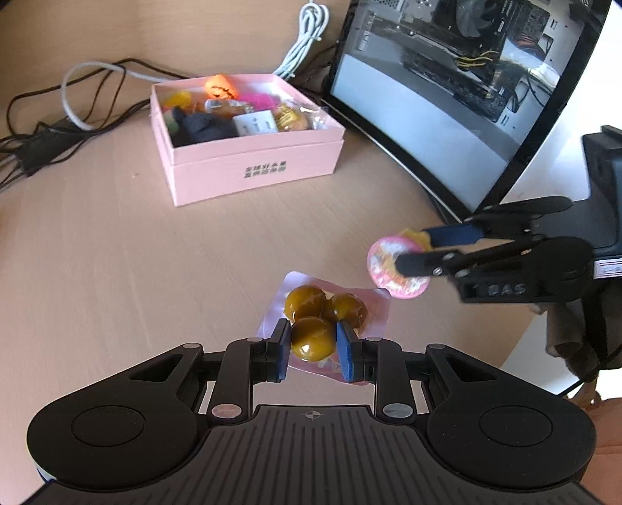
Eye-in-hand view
Say the depth of the spot at (453, 396). A rough figure will do. -> 62 mm
Give the depth of the spot at (520, 274) relative to the camera. A rough figure will do. -> 132 mm
How far into the scene is the spot at (457, 269), counting from the camera? A rough figure will do. -> 167 mm
is the camera less than 200 mm away from the spot at (283, 156)
Answer yes or no. -> No
Which lies at a shorter distance from the camera: the spot at (189, 284) or the spot at (286, 71)? -> The spot at (189, 284)
distance the spot at (283, 156) and the spot at (488, 279)
A rough figure will do. -> 230 mm
Tell me the distance from the camera to the spot at (488, 279). A rough figure will do. -> 146 mm
